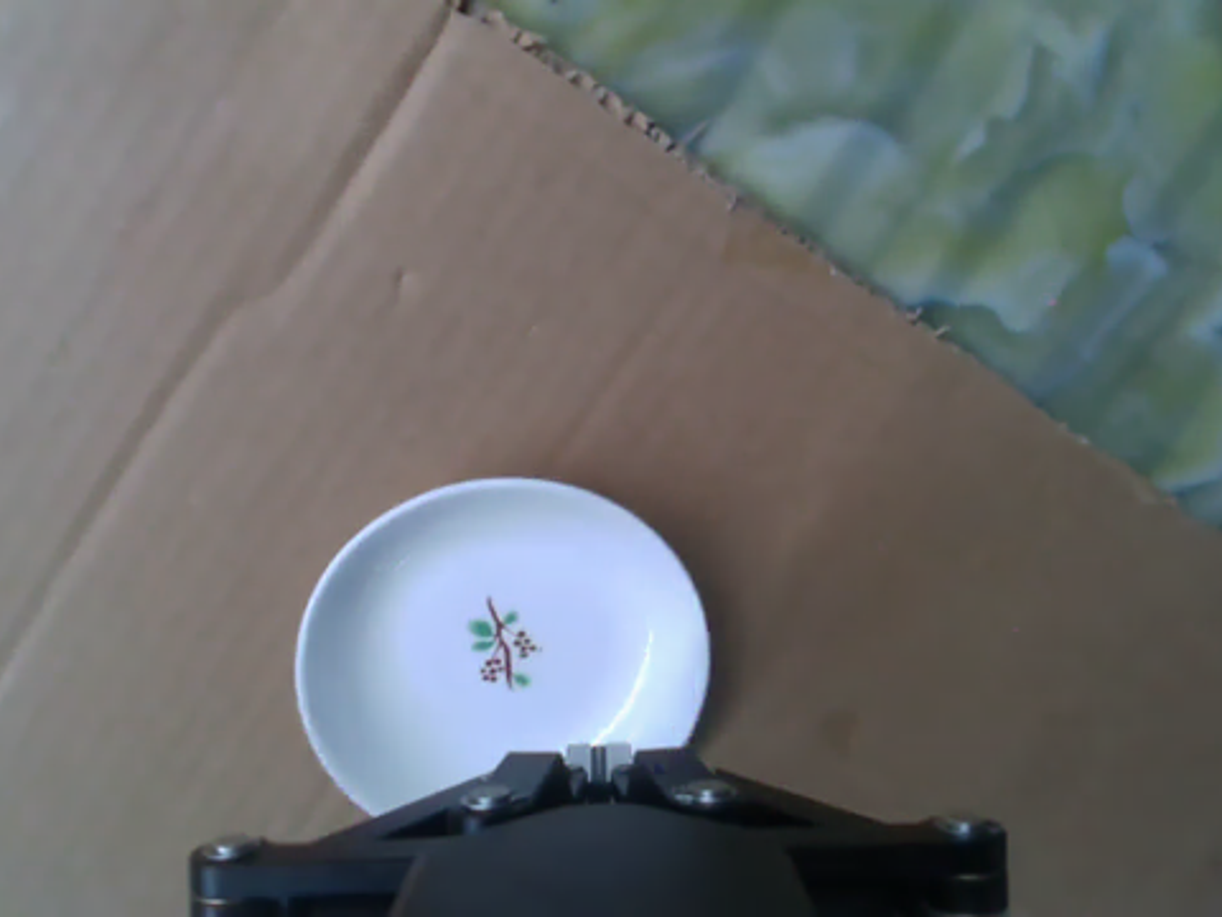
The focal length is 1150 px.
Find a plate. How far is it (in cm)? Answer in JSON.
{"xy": [502, 638], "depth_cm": 29.7}
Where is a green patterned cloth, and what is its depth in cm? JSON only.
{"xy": [1052, 161], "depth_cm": 29.5}
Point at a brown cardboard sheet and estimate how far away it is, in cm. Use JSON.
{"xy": [248, 334], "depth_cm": 26.9}
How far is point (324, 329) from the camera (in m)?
0.272
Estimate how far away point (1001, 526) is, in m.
0.315
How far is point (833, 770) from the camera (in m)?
0.329
